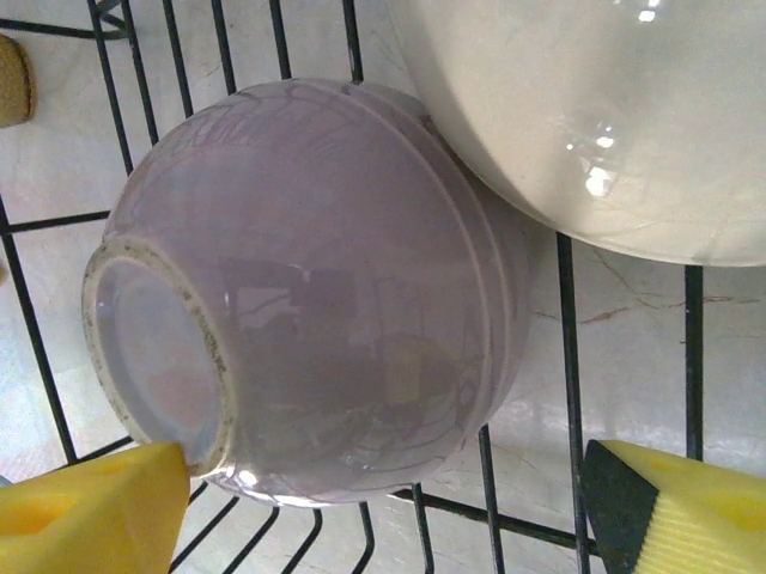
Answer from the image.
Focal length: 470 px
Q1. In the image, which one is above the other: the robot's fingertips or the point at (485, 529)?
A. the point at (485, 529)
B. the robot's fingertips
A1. B. the robot's fingertips

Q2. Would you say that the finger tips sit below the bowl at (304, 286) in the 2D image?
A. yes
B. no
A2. A. yes

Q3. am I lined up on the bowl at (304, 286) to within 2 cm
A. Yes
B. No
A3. B. No

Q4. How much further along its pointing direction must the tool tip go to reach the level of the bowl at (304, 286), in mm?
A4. 7 mm

